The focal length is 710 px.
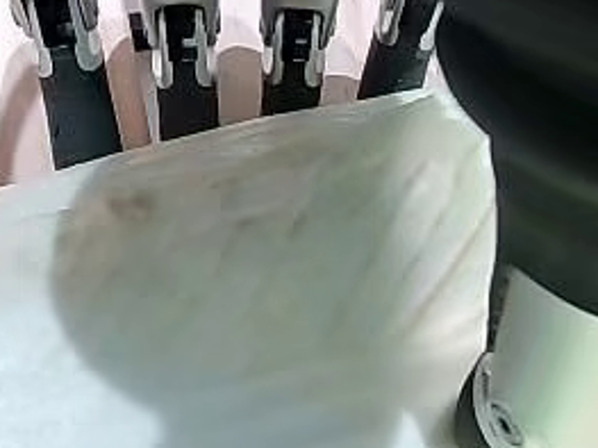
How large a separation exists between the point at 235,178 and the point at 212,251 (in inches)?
0.56

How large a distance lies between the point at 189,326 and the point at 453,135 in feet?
0.199

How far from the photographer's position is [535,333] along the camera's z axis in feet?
0.317

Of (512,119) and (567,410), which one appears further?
(567,410)

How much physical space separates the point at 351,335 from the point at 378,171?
3.1 cm

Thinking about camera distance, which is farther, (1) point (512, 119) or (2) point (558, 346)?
(2) point (558, 346)

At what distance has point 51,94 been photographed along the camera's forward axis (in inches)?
6.06

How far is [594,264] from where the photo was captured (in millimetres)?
81

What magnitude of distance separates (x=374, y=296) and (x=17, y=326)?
0.213 ft

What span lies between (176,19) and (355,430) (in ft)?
0.294

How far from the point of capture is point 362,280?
5.20 inches

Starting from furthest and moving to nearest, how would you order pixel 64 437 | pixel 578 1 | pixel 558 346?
pixel 64 437
pixel 558 346
pixel 578 1

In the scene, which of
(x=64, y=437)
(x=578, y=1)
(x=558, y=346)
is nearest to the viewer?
(x=578, y=1)

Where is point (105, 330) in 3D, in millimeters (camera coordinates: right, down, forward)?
(-35, 20, 127)

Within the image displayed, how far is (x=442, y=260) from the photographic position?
13.1cm

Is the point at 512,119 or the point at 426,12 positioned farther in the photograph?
the point at 426,12

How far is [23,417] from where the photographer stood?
12.2cm

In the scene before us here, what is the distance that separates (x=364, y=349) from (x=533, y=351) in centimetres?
3.7

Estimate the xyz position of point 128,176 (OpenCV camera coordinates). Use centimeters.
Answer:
(-3.2, -0.9, 13.1)

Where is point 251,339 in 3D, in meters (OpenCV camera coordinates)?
(-0.009, 0.021, 0.129)

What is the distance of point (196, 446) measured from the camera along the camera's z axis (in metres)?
0.127

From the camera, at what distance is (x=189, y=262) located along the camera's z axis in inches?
5.11

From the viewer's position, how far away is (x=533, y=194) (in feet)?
0.264
